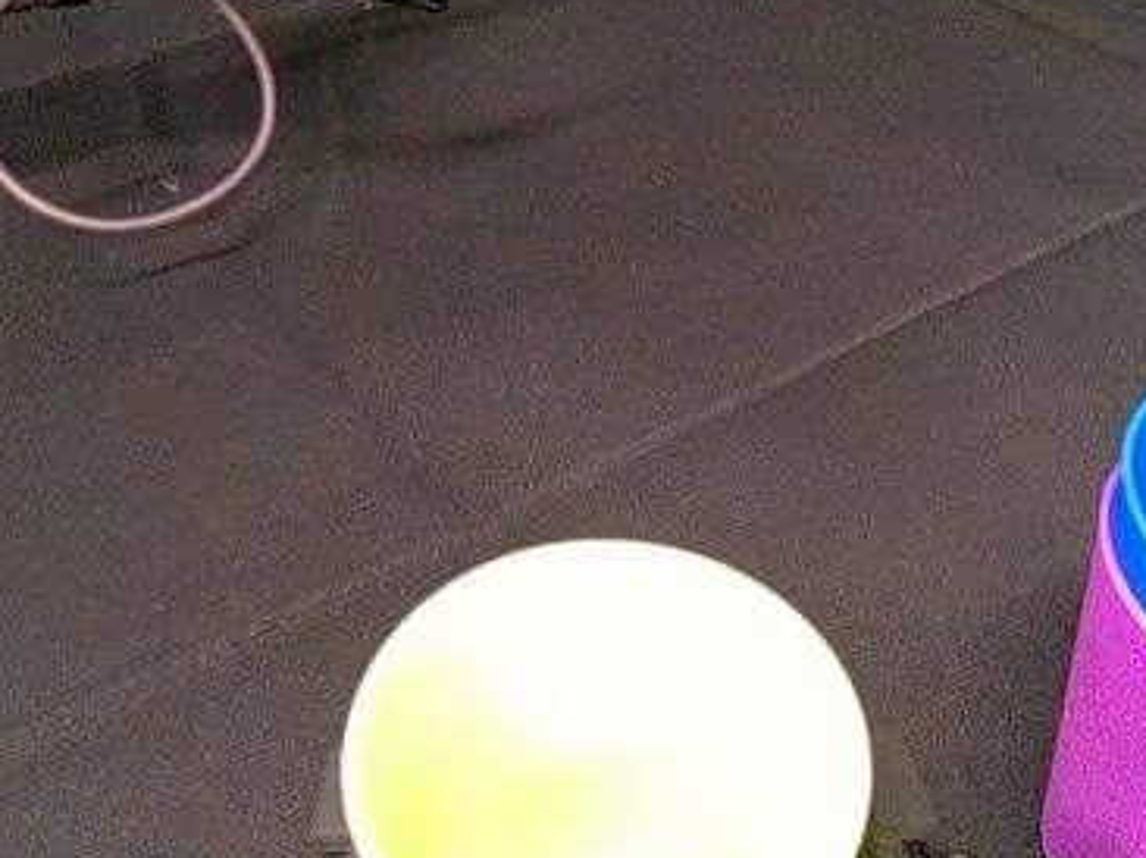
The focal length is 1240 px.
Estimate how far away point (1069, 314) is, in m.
0.332
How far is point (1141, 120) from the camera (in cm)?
40.2
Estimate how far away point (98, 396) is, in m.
0.327
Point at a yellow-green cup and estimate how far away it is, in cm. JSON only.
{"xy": [605, 771], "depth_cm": 18.2}
